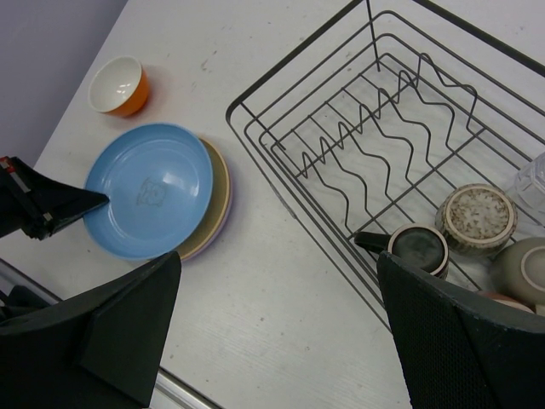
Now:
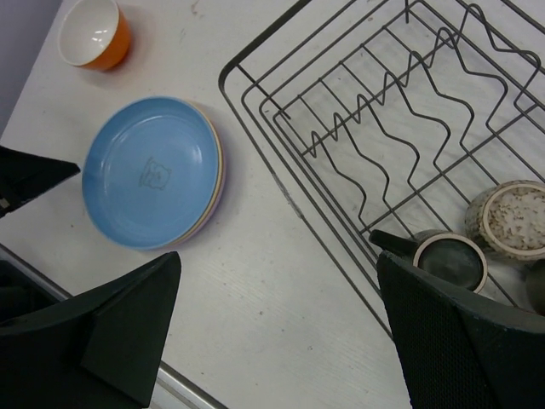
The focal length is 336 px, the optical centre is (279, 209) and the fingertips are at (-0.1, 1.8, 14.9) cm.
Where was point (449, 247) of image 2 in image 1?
[416, 233]
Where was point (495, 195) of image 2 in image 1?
[454, 196]
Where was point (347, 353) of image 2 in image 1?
[342, 350]
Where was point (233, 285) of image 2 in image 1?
[237, 296]
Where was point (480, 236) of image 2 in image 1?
[446, 231]
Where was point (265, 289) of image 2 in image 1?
[265, 297]
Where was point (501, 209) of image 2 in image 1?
[460, 207]
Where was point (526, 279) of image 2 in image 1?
[490, 270]
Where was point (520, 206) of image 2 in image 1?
[475, 204]
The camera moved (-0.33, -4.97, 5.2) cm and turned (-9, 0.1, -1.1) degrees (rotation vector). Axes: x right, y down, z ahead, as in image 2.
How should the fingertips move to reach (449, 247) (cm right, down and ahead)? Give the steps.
Match in image 1: (416, 233)
Lens distortion: small
With the camera's turn undone = (416, 233) rotated by (9, -0.1, 1.1) degrees = (415, 183)
Shift in y = 183 - 247 = -64 px
Pixels from centre = 183 - 209 = -26 px
Depth = (focal length * move down - pixels from centre * move ahead) / shift = (336 * (-4.97) - (-26) * 5.2) / (-64) = (-1669.92 - (-135.2)) / (-64) = -1534.72 / (-64) = 24.0 cm
Right of the camera = (x - centre x) * depth / focal length = (449 - 279) * 24.0 / 336 = 12.1 cm
Down from the camera = (y - centre y) * depth / focal length = (247 - 209) * 24.0 / 336 = 2.7 cm
Offset = (right, down, depth) - fingertips = (12.1, 2.7, 24.0) - (-0.1, 1.8, 14.9) = (12.2, 0.9, 9.1) cm
Between the fingers? no
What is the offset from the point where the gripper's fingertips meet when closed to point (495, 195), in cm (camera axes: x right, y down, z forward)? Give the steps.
Match in image 1: (454, 196)
Lens distortion: small
With the camera's turn undone = (454, 196) rotated by (9, -0.1, 1.1) degrees = (457, 146)
Shift in y = 146 - 195 = -49 px
Pixels from centre = 146 - 209 = -63 px
Depth = (focal length * move down - pixels from centre * move ahead) / shift = (336 * (-4.97) - (-63) * 5.2) / (-49) = (-1669.92 - (-327.6)) / (-49) = -1342.32 / (-49) = 27.4 cm
Right of the camera ≈ 17.9 cm
Down from the camera ≈ -1.2 cm
Offset = (right, down, depth) - fingertips = (17.9, -1.2, 27.4) - (-0.1, 1.8, 14.9) = (18.0, -3.0, 12.5) cm
Between the fingers? no
